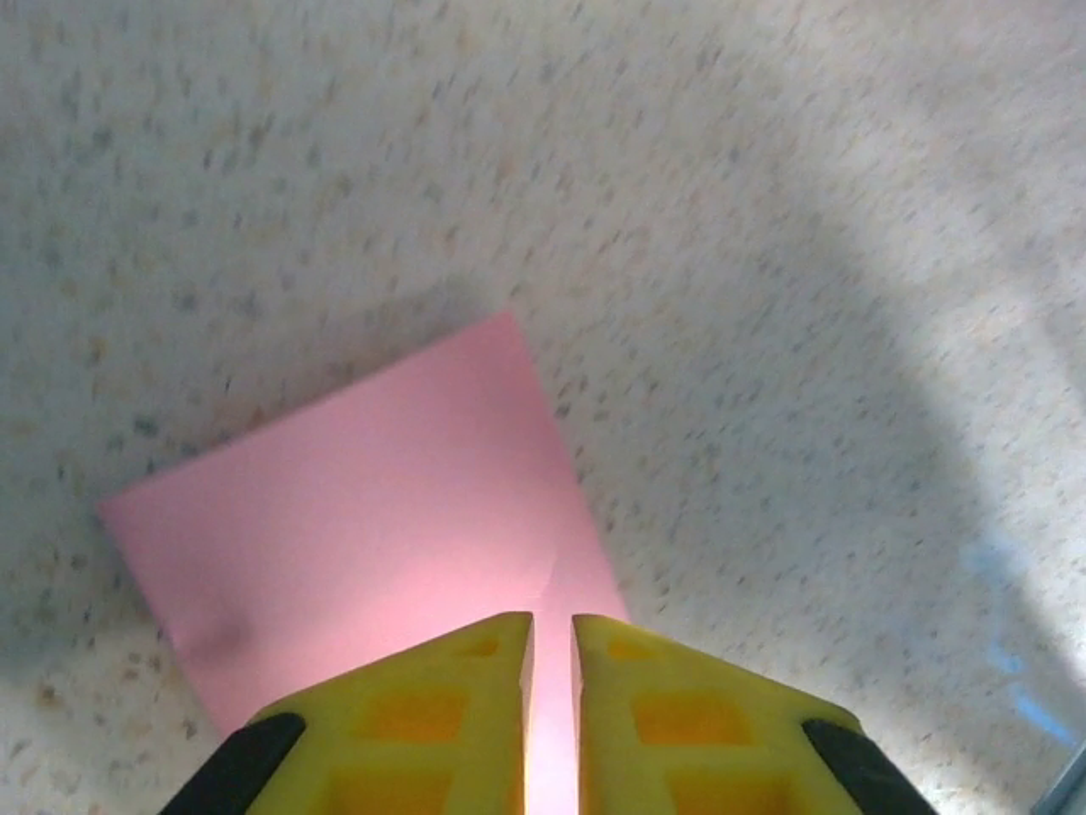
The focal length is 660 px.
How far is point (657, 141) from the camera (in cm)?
20.3
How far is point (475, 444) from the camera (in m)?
0.16
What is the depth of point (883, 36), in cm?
26.8
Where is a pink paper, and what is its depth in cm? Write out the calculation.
Location: (404, 510)
Opposite edges: (212, 716), (594, 536)
Apparent size = √((594 − 212)² + (716 − 536)²) = 422 px
Actual size ≈ 9.7 cm
Depth = focal length × actual size ÷ apparent size = 660 × 9.7 ÷ 422 = 15.2 cm
